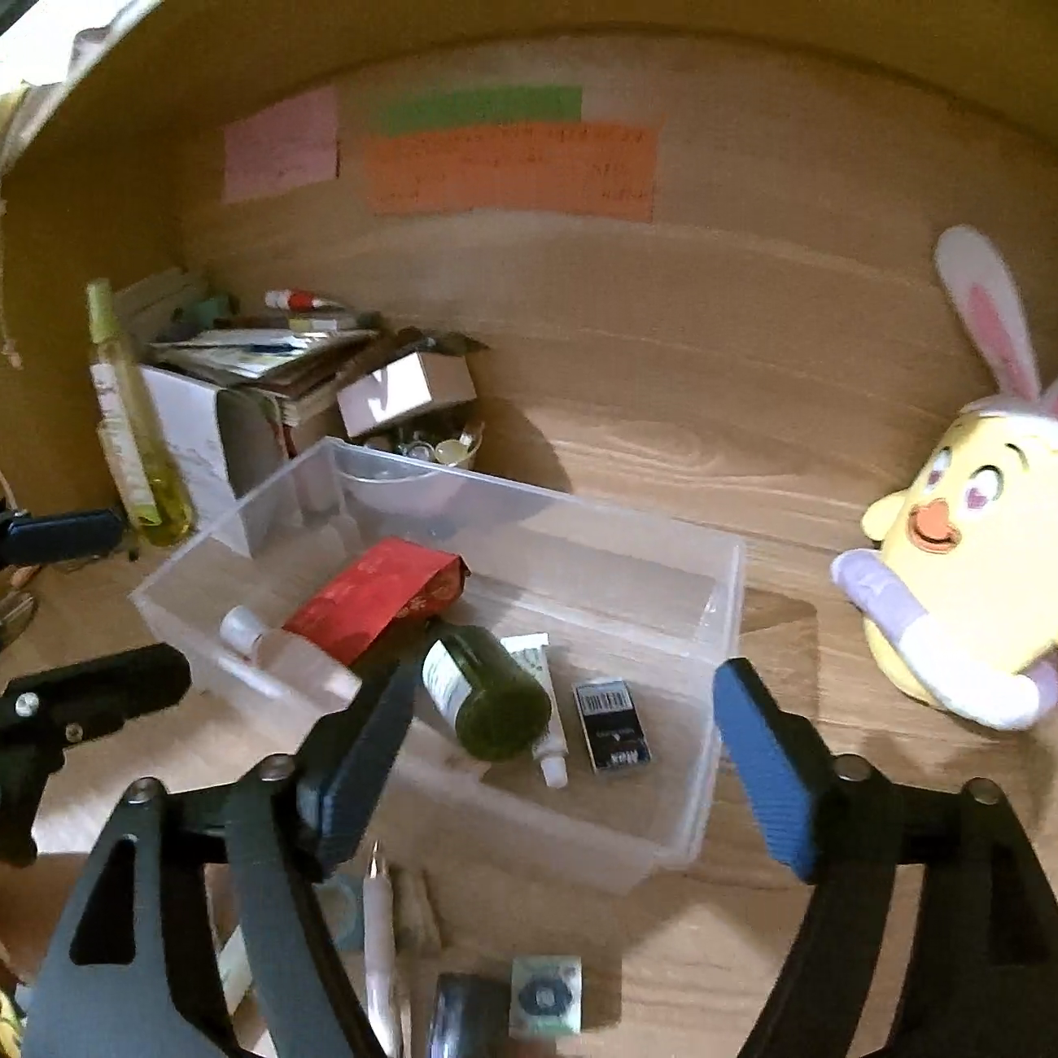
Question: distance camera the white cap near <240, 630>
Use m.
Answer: 0.201

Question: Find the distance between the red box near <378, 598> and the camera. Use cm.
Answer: 24.9

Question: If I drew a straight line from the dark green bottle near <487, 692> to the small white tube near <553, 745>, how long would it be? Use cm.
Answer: 4.2

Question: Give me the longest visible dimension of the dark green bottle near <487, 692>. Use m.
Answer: 0.061

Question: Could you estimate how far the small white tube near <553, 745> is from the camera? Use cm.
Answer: 20.4

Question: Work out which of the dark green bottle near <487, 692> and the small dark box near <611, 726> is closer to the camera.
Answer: dark green bottle

